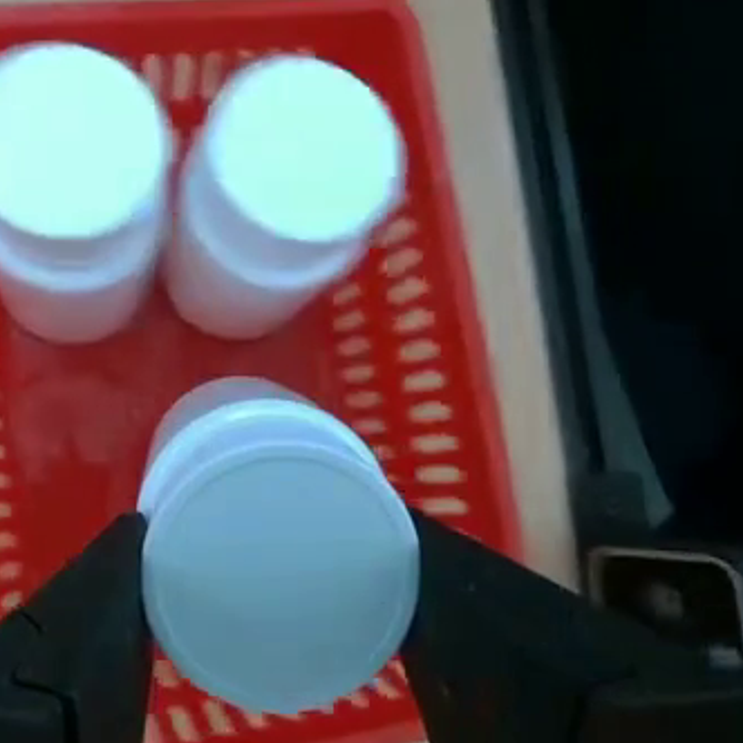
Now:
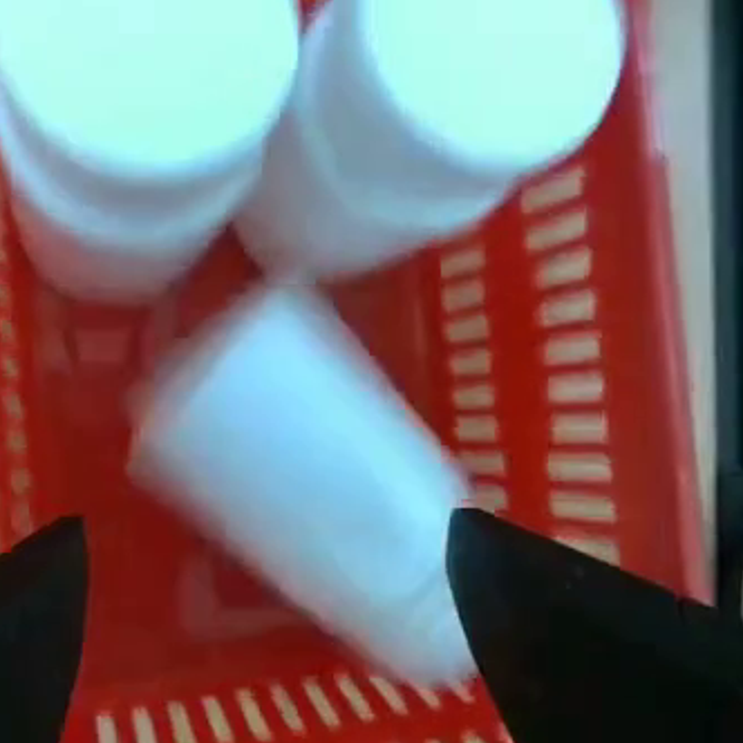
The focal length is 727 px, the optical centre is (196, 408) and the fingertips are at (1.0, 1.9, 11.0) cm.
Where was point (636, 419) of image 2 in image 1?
[472, 434]
